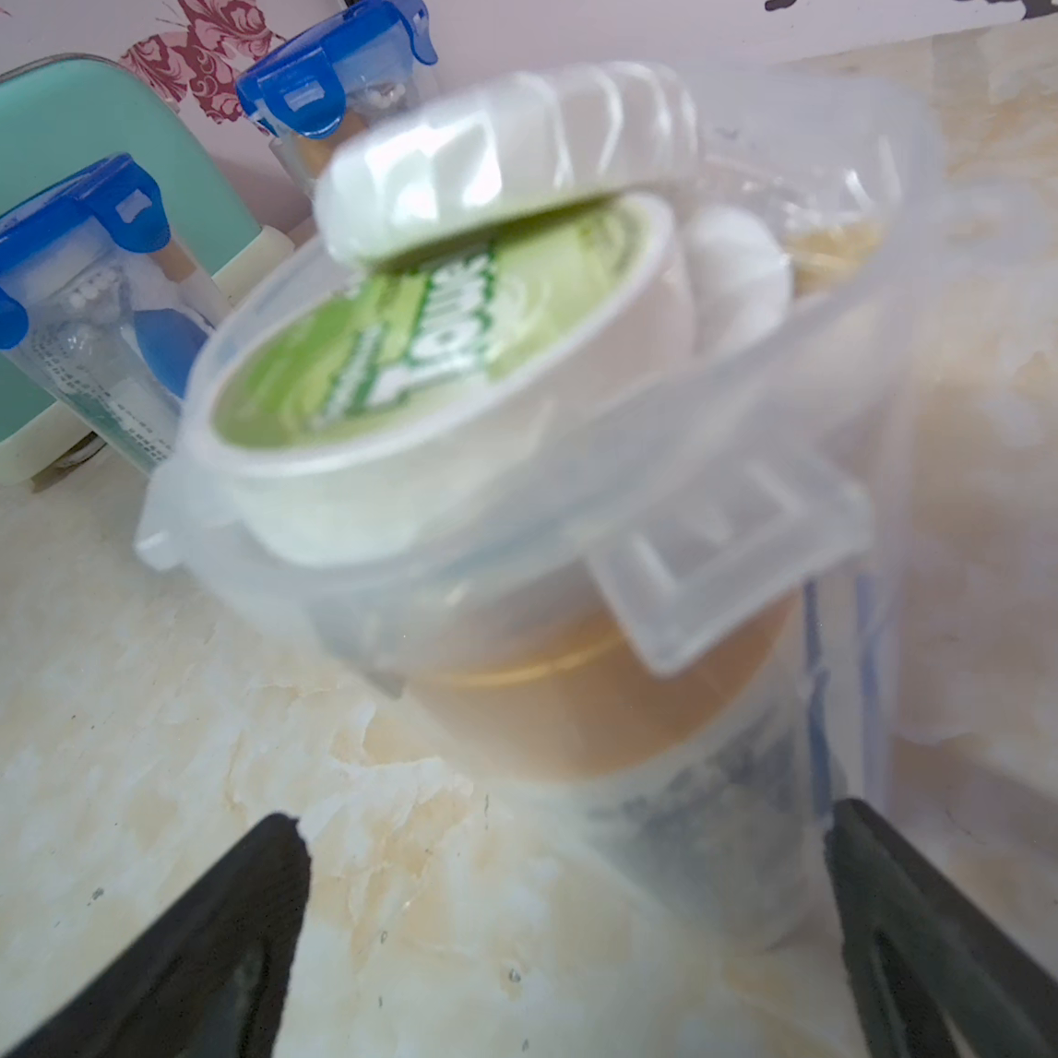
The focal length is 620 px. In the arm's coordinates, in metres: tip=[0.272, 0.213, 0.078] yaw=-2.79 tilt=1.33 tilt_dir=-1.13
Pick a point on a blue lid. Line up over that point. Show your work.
Blue lid: pixel (295, 86)
Going straight down, the gripper lands at: (677, 970)
Offset right in the picture ≈ -0.090 m
Offset up in the picture ≈ 0.258 m
Picture right, in the arm's axes = (cos(yaw), sin(yaw)) = (cos(-2.79), sin(-2.79)) = (-0.939, -0.344)
Picture up, in the arm's axes = (-sin(yaw), cos(yaw)) = (0.344, -0.939)
Move = offset right × picture right + offset up × picture up = -0.090 × (-0.939, -0.344) + 0.258 × (0.344, -0.939) = (0.173, -0.211) m
Goal = tip + move = (0.272, 0.213) + (0.173, -0.211) = (0.445, 0.002) m
Distance to move = √(0.173² + (-0.211)²) = 0.273 m
Lined up to begin with (within 0.02 m)? 0.273 ≥ 0.02, so no
